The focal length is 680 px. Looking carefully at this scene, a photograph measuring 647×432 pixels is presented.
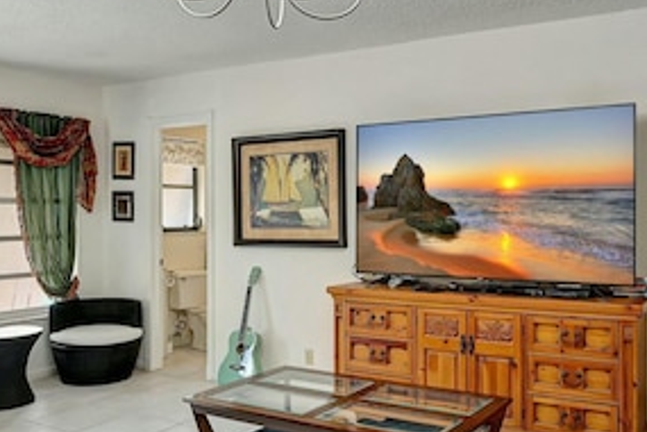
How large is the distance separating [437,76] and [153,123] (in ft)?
8.35

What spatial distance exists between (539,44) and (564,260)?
50.4 inches

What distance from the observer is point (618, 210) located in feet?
11.6

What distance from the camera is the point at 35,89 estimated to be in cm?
550

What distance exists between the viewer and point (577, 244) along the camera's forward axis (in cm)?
366

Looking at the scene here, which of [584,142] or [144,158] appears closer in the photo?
[584,142]

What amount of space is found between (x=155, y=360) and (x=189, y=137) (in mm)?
2189

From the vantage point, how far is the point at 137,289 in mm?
5879

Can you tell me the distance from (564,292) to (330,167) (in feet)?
5.96

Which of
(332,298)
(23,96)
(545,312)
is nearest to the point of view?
(545,312)

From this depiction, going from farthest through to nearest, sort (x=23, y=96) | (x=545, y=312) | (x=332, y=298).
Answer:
(x=23, y=96) > (x=332, y=298) > (x=545, y=312)

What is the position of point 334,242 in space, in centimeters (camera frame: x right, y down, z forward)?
(8, 19, 478)

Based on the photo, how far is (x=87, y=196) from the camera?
5887 millimetres

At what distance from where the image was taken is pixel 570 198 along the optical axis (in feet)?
12.1

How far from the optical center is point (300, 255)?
4971mm

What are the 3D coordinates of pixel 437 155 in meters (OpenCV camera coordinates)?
(0.69, -0.36, 4.12)

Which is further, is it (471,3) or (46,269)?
(46,269)

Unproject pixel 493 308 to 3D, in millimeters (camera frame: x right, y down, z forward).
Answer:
(924, 501, 3665)

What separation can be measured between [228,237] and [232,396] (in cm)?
231

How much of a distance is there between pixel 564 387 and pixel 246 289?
8.32ft

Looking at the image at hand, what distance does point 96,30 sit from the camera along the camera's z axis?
419cm

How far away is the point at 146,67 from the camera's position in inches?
206

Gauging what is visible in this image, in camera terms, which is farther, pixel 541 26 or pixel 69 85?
pixel 69 85
